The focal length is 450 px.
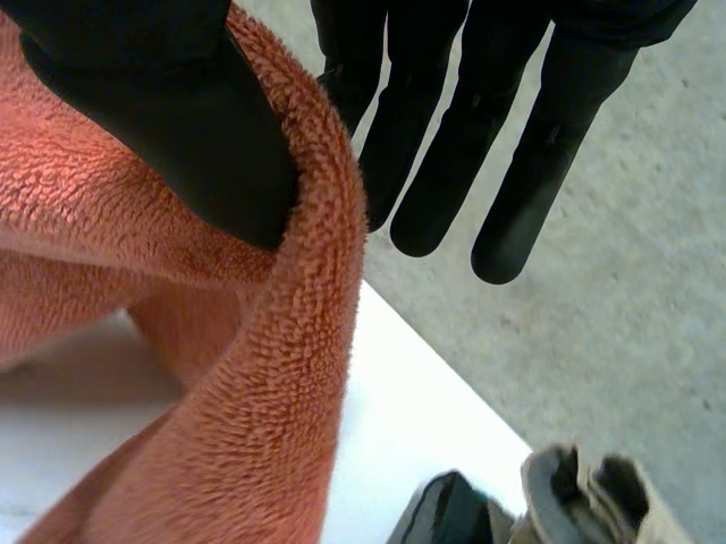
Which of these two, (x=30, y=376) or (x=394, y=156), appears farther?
(x=30, y=376)

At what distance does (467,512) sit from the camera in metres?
0.34

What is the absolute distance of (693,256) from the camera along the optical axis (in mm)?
501

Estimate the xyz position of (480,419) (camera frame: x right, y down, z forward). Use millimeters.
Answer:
(161, 202, 592)

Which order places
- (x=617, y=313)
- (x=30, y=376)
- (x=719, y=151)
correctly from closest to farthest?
1. (x=30, y=376)
2. (x=719, y=151)
3. (x=617, y=313)

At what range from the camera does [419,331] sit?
26.25 inches

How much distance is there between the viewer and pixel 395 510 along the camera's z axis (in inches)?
15.07

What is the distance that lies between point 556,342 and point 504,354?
0.07 metres

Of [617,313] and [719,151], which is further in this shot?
[617,313]

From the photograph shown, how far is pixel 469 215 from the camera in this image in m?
0.60

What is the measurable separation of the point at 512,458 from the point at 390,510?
262 mm

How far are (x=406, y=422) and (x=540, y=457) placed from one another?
177 mm

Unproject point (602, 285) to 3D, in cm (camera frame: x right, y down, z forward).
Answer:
(30.1, 2.1, 54.9)

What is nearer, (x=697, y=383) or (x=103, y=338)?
(x=103, y=338)

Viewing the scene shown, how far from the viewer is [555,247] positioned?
563 mm

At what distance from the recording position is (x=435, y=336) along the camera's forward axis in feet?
2.16

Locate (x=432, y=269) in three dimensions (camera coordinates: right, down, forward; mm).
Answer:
(105, 1, 638)

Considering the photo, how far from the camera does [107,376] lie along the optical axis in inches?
12.01

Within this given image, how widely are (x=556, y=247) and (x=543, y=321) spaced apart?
3.94 inches

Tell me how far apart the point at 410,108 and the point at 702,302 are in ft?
1.75

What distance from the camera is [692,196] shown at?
48.6 centimetres

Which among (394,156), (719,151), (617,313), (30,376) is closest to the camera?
(394,156)

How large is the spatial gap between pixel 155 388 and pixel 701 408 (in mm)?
609
